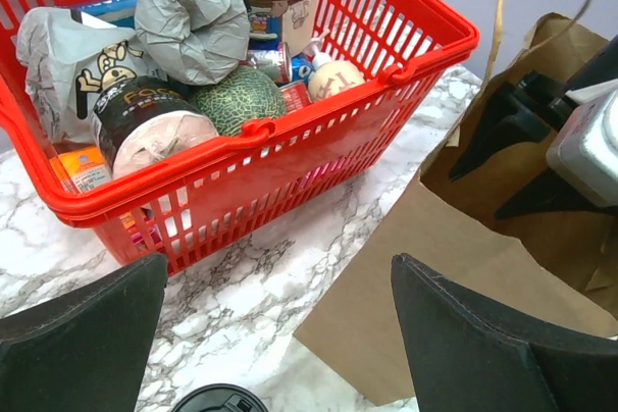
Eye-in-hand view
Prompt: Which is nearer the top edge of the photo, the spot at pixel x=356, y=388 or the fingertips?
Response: The fingertips.

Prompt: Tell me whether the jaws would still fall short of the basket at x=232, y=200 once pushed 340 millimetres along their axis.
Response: No.

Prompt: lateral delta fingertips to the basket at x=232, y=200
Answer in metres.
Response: Left by 0.054 metres.

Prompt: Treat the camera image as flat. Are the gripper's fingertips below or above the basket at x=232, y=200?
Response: Below.

